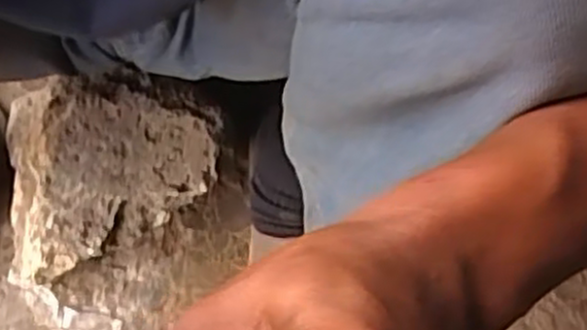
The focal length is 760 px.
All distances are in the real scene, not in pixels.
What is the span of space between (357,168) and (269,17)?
0.298 feet

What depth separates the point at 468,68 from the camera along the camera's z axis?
0.850 feet

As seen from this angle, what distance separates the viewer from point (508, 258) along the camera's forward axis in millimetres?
239

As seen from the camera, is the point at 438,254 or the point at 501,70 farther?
the point at 501,70

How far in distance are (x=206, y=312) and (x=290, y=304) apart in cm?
3.0

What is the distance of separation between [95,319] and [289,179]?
0.21 meters

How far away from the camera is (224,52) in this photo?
18.88 inches

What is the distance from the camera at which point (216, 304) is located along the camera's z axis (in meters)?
0.21

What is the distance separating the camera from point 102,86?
0.58 meters

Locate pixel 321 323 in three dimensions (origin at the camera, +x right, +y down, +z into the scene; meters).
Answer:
(0.007, 0.038, 0.180)

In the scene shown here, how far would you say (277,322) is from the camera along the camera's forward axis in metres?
0.20

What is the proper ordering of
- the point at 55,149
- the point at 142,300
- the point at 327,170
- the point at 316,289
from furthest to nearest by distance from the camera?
1. the point at 142,300
2. the point at 55,149
3. the point at 327,170
4. the point at 316,289

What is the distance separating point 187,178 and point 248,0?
21.3 cm

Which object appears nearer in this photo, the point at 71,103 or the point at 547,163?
the point at 547,163

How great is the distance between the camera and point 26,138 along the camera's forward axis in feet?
1.89

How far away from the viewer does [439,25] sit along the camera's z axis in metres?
0.25

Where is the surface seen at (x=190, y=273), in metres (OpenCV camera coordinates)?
(-0.085, 0.090, 0.634)

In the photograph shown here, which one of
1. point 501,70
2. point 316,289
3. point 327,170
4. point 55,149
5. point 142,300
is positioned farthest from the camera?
point 142,300

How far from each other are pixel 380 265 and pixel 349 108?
0.437 ft

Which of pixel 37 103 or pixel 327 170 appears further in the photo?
pixel 37 103

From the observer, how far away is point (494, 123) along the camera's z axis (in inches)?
11.05

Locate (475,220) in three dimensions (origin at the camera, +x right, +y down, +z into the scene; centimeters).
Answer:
(5.7, 1.7, 23.5)

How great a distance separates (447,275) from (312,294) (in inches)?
2.04
